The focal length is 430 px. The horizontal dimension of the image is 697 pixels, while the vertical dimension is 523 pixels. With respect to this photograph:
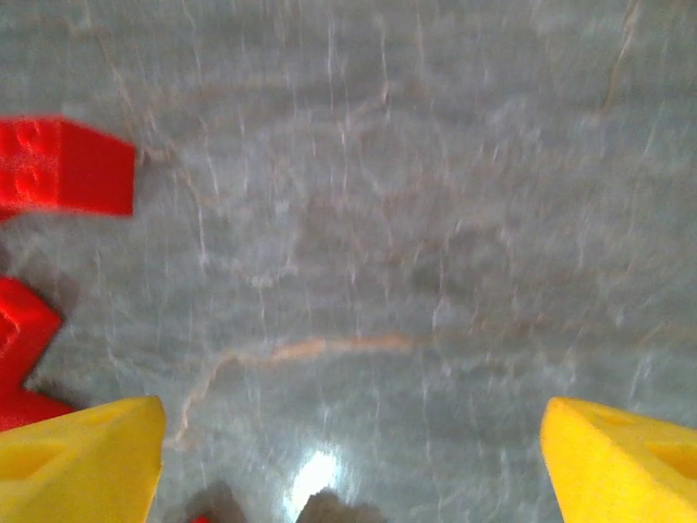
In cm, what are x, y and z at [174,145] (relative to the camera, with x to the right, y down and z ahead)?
(-7.5, -4.8, 17.9)

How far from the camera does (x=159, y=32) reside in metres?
0.182

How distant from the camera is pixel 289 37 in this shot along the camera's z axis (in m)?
0.171

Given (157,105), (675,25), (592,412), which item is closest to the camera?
(592,412)

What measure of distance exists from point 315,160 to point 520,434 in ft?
0.419

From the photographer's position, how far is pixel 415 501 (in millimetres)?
159

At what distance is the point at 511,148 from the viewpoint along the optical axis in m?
0.155

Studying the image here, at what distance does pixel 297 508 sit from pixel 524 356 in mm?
106

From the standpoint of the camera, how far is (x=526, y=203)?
0.154 m

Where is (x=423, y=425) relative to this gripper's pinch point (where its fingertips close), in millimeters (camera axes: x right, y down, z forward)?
(26, 28, 66)

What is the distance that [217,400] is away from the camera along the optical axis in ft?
0.572

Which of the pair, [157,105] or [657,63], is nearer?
[657,63]

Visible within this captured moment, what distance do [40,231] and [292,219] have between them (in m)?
0.119

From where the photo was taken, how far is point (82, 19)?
0.189 meters

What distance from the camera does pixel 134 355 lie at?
18.2 cm

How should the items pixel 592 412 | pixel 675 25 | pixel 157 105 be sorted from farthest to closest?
pixel 157 105 → pixel 675 25 → pixel 592 412

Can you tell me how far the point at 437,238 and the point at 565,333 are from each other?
0.186 feet

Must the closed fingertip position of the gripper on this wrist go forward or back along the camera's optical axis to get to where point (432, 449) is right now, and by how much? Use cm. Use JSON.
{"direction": "forward", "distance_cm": 6.5}

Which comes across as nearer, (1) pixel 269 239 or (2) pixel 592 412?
(2) pixel 592 412

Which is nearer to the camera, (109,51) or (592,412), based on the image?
(592,412)

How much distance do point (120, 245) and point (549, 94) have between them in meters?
0.183

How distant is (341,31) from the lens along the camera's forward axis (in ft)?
0.548

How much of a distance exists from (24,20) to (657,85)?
0.265m

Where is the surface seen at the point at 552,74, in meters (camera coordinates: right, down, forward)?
(0.072, -0.066, 0.153)

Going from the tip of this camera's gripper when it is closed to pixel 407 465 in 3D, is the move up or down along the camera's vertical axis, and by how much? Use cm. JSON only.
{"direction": "down", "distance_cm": 4.3}

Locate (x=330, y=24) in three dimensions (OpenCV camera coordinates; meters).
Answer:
(-0.009, -0.093, 0.168)

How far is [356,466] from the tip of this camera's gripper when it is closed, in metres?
0.084
